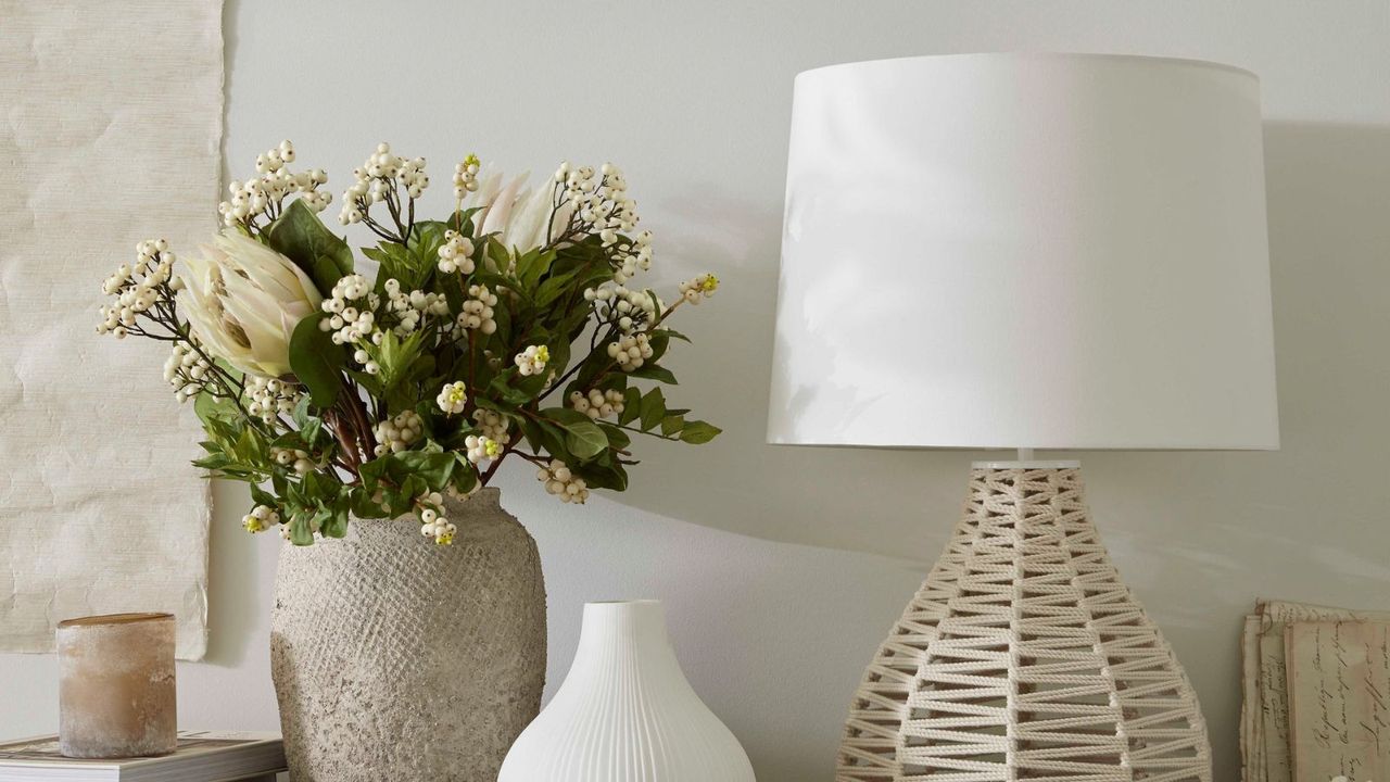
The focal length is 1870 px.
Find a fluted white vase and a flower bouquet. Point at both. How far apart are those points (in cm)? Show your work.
Fluted white vase: at (626, 711), depth ≈ 142.0 cm
Flower bouquet: at (411, 341), depth ≈ 144.5 cm
Difference across the image ≈ 32.8 cm
Depth difference = 144.5 - 142.0 = 2.5 cm
Straight-line distance = √(difference across the image² + depth difference²) = √(32.8² + 2.5²) = 32.9 cm
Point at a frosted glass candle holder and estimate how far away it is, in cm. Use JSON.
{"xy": [117, 686], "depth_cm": 152.0}
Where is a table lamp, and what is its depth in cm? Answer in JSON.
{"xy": [1023, 350], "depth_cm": 137.7}
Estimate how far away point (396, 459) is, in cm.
147.7
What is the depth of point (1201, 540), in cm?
170.9
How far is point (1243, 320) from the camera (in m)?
1.423
